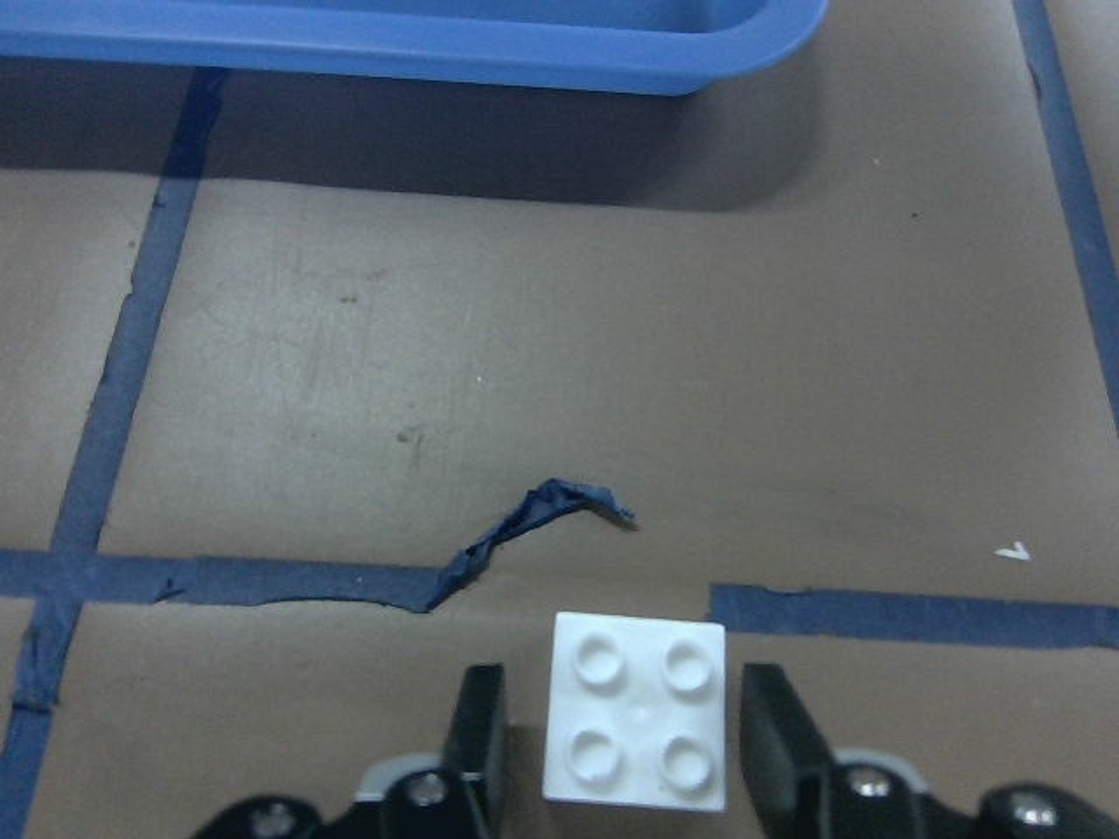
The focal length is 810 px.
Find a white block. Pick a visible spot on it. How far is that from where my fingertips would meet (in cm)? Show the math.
Where the fingertips would meet: at (622, 712), depth ≈ 16.0 cm
White block: at (639, 682), depth ≈ 14.9 cm
Forward = object depth - fingertip depth = 14.9 - 16.0 = -1.1 cm
Right of the fingertips ≈ 0.2 cm
Down from the fingertips ≈ -0.9 cm
Distance = sqrt(forward^2 + right^2 + down^2) = sqrt((-1.1)^2 + 0.2^2 + (-0.9)^2) = 1.4 cm
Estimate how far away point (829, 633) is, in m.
0.17
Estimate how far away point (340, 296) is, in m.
0.20
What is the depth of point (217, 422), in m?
0.19
